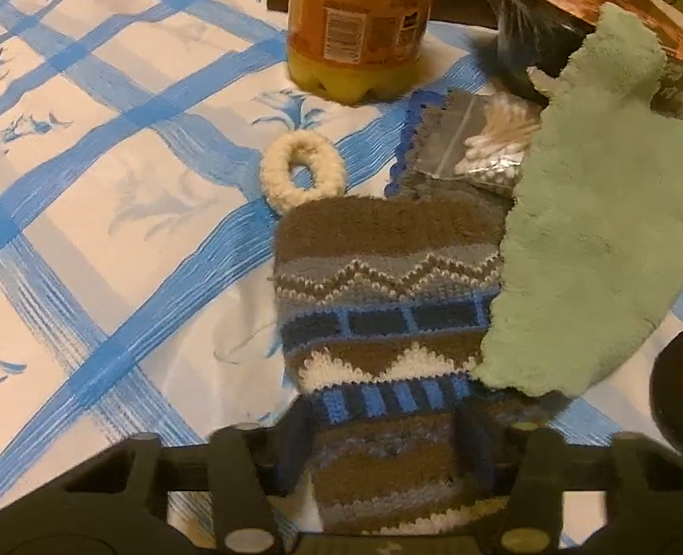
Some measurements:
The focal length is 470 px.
* **nearer the camera, the spot at (234, 37) or the spot at (462, 255):** spot at (462, 255)
* **the spot at (229, 7) depth (from camera) (centimeters):** 32.3
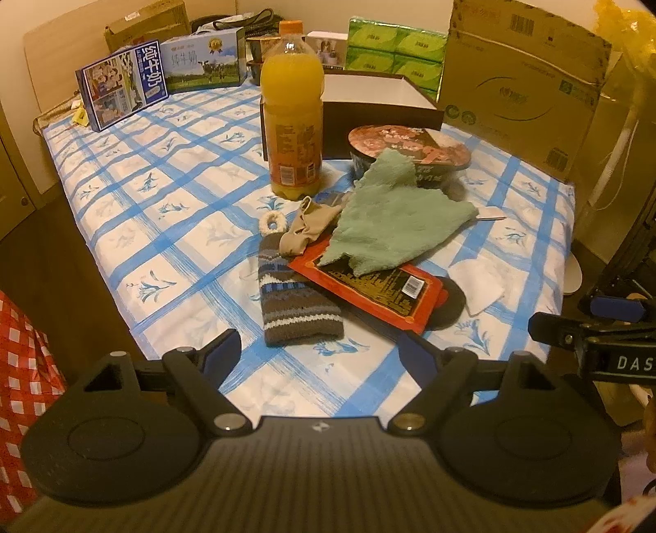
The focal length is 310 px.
* **nearer the camera, the spot at (412, 230) or the spot at (173, 62):** spot at (412, 230)
* **the spot at (333, 301) depth (from camera) (centimeters):** 35.4
